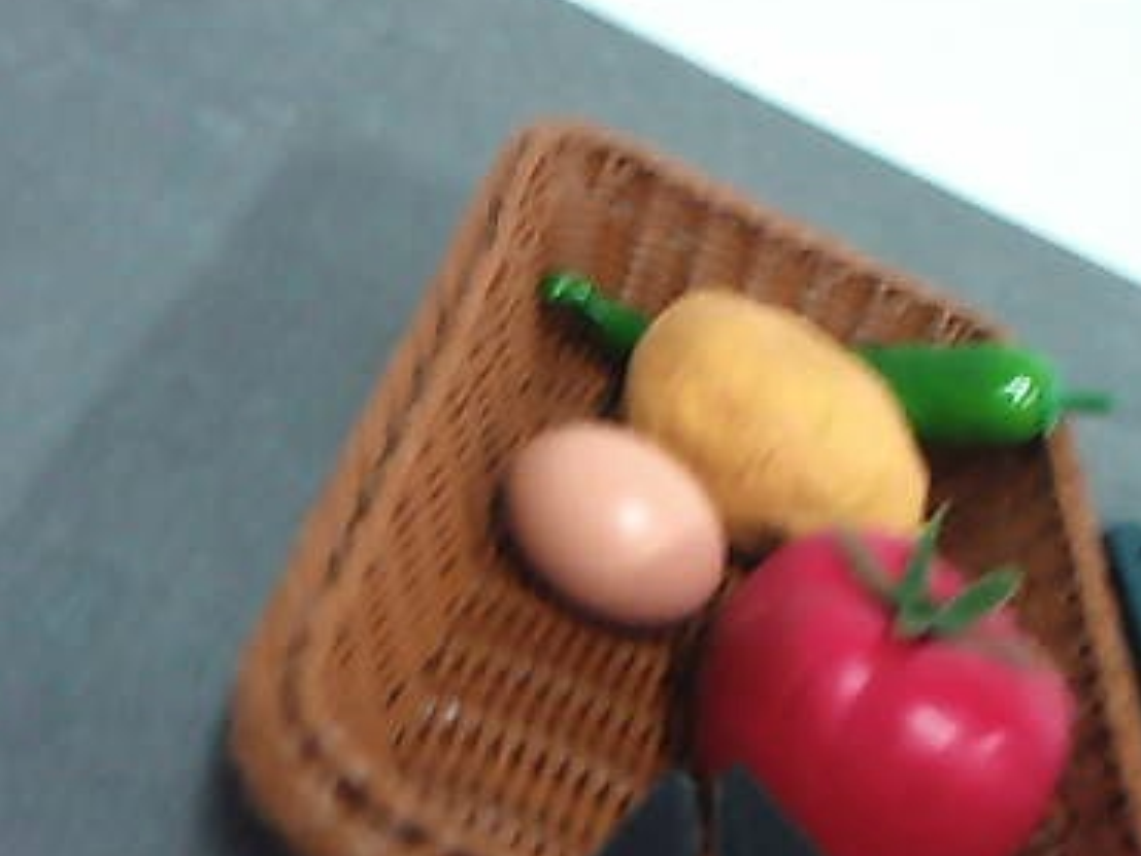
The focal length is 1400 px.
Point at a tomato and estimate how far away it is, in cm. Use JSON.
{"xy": [873, 687], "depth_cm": 28.4}
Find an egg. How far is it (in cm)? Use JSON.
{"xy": [610, 520], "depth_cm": 33.3}
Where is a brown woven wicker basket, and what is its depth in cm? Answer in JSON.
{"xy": [446, 737], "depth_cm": 30.7}
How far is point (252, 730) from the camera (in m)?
0.22
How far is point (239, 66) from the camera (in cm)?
50.5
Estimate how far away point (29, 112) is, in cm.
42.4
